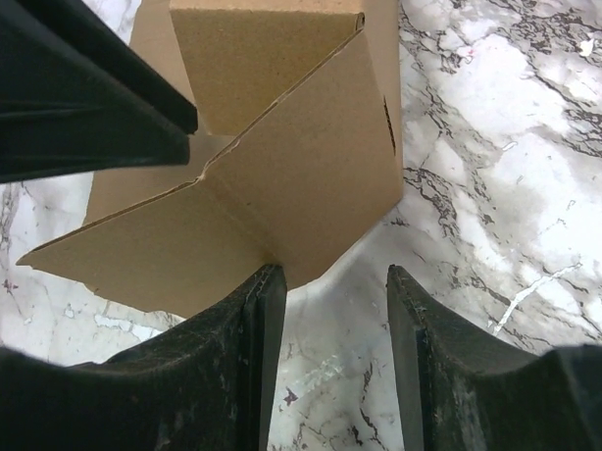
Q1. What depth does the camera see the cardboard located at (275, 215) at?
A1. 12.6 cm

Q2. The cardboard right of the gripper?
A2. no

